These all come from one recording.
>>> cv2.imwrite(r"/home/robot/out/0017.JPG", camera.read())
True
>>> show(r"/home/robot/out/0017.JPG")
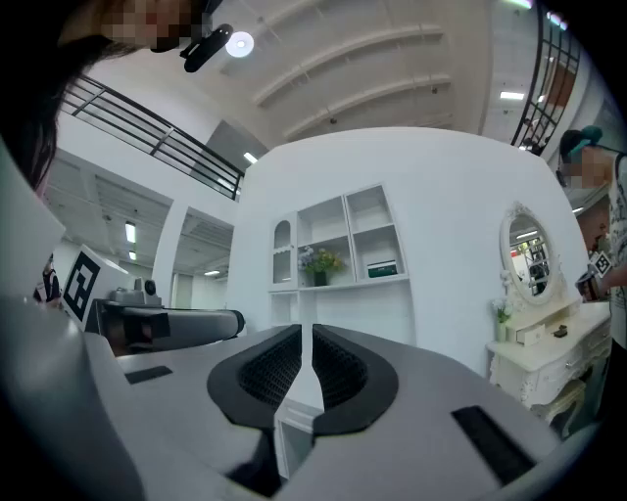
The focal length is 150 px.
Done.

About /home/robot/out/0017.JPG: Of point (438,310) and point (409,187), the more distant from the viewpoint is point (409,187).
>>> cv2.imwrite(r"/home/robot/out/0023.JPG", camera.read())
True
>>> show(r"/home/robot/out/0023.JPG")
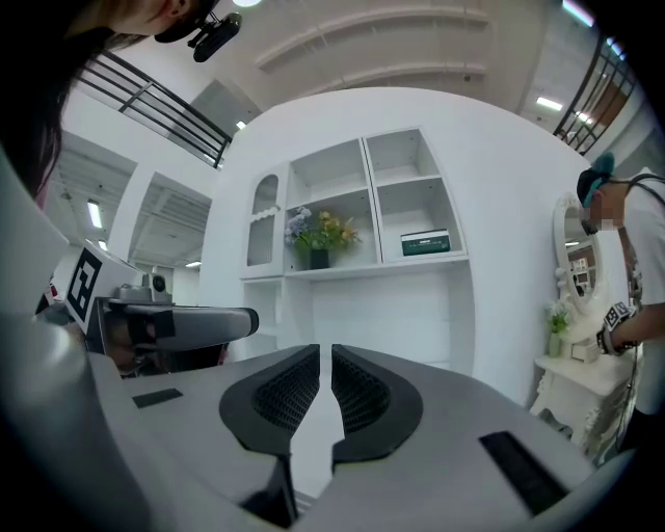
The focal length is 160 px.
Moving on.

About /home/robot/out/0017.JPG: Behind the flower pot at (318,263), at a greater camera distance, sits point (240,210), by 123.9 cm.
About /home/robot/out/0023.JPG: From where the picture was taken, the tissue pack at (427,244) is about 46.7 cm away.
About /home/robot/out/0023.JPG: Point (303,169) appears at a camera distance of 82.8 cm.
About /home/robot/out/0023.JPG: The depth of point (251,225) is 77.9 cm.
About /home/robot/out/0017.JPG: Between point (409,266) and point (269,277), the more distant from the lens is point (269,277).
